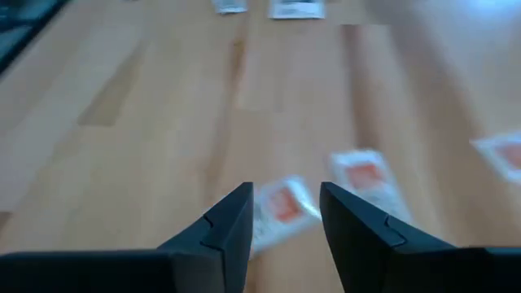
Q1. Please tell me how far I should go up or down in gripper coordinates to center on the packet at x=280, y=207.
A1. 3.5 centimetres down

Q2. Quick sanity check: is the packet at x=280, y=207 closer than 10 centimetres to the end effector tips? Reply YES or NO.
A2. YES

